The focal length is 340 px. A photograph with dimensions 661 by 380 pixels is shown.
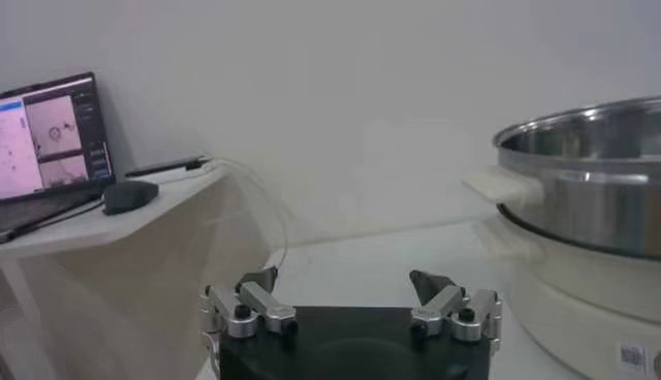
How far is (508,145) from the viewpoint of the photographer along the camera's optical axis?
421 mm

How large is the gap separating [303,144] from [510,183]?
46.4 cm

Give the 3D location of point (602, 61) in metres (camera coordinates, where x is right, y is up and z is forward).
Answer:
(0.469, 0.225, 0.582)

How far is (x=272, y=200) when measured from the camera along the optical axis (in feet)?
2.489

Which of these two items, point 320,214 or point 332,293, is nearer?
point 332,293

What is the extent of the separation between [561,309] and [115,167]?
34.10 inches

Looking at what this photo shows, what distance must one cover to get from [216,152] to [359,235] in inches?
14.33

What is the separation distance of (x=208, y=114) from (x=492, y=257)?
614 mm

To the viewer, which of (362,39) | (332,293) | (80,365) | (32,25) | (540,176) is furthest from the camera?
(80,365)

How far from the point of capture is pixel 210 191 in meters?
0.770

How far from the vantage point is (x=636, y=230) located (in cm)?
24.6

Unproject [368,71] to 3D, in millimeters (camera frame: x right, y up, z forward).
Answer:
(69, 229, 651)

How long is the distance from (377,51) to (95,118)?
60.8cm

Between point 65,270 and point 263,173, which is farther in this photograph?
point 65,270

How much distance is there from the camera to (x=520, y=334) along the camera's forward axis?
401mm

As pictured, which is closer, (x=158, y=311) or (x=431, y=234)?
(x=431, y=234)

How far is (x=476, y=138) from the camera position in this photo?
2.168ft

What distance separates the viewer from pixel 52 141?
74.2cm

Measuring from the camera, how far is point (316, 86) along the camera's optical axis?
0.673m

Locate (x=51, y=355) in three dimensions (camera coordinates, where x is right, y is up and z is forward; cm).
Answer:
(-79.3, -46.3, 95.0)

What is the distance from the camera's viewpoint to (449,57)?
0.624 m

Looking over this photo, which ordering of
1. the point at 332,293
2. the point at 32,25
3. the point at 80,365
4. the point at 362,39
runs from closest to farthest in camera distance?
the point at 332,293 → the point at 362,39 → the point at 32,25 → the point at 80,365

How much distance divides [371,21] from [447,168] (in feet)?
1.047
